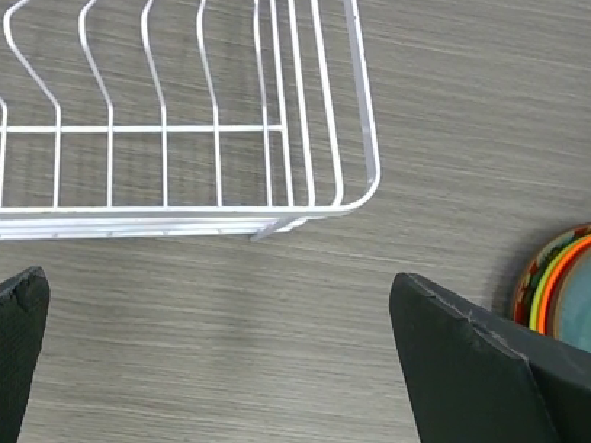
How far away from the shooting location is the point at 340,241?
0.355 m

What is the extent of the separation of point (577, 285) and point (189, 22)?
292 mm

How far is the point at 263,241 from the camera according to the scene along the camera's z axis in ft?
1.127

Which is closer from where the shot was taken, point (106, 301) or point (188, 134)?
point (106, 301)

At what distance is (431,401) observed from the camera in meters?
0.127

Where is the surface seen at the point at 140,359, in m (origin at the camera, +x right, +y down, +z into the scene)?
(-0.086, 0.076, 0.308)

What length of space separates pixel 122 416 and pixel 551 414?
0.858ft

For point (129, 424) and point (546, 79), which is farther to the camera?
point (546, 79)

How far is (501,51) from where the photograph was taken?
42.3 cm

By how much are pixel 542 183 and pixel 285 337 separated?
206 mm

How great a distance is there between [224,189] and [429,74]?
16.8 centimetres

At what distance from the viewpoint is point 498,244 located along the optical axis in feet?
1.243

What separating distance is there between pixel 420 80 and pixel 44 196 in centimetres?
25.9

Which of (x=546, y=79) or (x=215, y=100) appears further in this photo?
(x=546, y=79)

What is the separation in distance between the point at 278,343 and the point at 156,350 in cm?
6.9

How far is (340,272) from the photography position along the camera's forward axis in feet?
1.144

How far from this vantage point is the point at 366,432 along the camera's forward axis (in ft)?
1.070

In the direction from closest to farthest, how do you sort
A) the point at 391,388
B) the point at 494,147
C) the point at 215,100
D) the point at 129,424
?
the point at 129,424 → the point at 391,388 → the point at 215,100 → the point at 494,147

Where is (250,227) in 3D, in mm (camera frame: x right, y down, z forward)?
(-26, 3, 319)

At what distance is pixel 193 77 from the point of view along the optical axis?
36.3 cm

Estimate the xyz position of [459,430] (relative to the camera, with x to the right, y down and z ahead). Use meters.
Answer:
(0.031, 0.040, 0.113)

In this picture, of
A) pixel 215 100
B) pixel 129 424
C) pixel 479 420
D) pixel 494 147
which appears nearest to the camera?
pixel 479 420

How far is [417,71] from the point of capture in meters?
0.402
